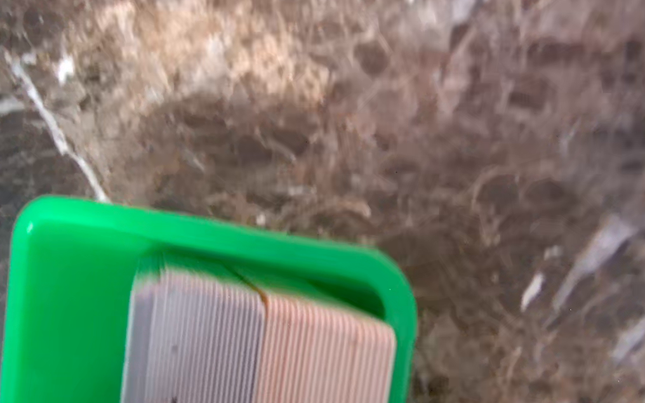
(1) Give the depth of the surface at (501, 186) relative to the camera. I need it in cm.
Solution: 10.6 cm
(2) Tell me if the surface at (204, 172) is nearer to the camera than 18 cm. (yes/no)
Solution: yes
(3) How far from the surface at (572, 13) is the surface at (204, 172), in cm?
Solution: 10.2 cm
